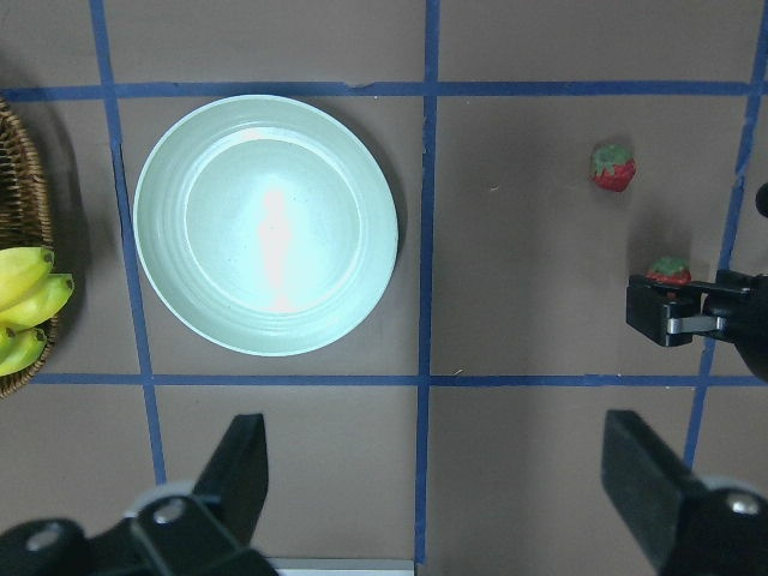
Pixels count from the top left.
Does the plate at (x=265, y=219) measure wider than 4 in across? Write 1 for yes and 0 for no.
1
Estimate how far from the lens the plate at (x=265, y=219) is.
around 17.2 in
